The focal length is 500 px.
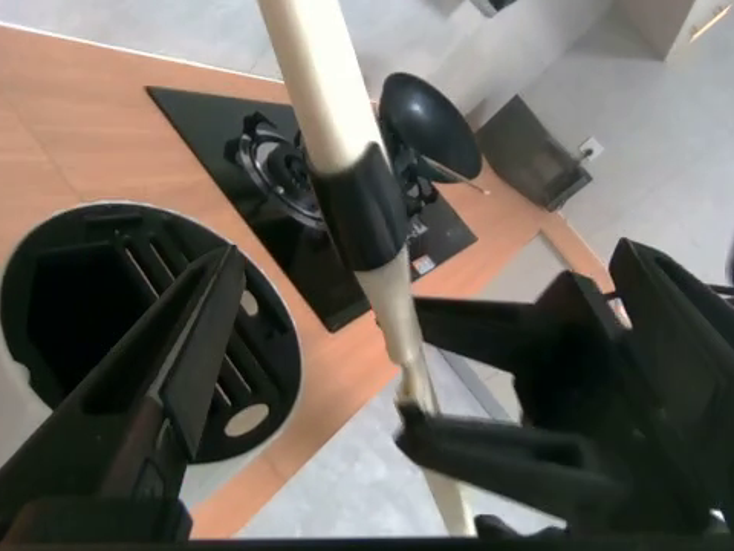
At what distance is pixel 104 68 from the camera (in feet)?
1.989

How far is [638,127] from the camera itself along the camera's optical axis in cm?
153.5

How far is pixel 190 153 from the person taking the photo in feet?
2.028

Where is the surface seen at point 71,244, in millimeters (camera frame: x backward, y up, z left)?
(-231, 14, 135)

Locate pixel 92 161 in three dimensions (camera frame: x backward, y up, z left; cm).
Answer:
(-51.8, 11.6, 28.0)

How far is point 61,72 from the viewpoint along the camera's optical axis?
1.823 ft

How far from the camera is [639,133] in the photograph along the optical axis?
1.536 m

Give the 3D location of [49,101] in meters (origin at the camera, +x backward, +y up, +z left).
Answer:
(-0.525, 0.179, 0.327)

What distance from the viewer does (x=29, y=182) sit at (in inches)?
18.16

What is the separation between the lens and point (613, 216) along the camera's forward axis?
5.018 ft

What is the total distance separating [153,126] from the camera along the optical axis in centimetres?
60.7

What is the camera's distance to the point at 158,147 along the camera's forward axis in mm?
595

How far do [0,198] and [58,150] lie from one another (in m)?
0.084

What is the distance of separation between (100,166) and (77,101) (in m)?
0.089

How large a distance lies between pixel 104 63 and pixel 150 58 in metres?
0.073

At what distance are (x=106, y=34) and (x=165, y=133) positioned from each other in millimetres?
149
